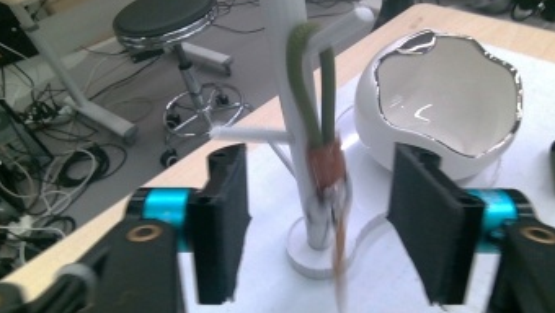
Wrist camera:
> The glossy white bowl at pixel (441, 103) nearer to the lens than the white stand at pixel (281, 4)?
No
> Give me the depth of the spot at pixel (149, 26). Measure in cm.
101.7 centimeters
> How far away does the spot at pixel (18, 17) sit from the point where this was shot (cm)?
129.3 centimeters
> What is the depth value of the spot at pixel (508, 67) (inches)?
11.4 inches
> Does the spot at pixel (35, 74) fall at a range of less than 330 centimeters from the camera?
Yes
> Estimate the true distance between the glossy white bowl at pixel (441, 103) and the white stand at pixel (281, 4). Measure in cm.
21.0 centimeters
